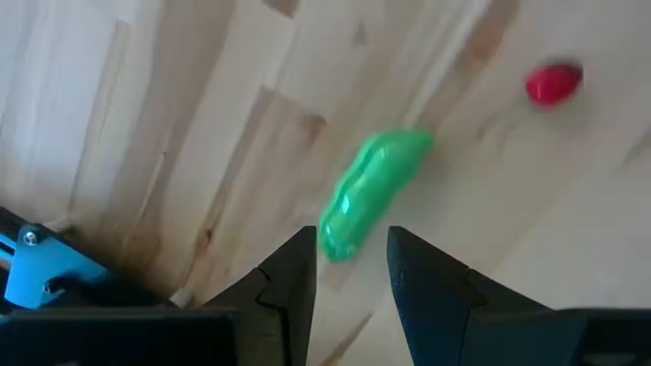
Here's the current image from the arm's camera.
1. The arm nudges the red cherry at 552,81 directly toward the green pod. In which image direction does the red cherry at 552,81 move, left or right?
Left
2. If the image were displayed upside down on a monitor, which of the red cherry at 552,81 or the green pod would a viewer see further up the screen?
The green pod
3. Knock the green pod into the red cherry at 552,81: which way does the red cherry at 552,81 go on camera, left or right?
Right
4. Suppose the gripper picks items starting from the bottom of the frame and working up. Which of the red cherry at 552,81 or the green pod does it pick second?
The red cherry
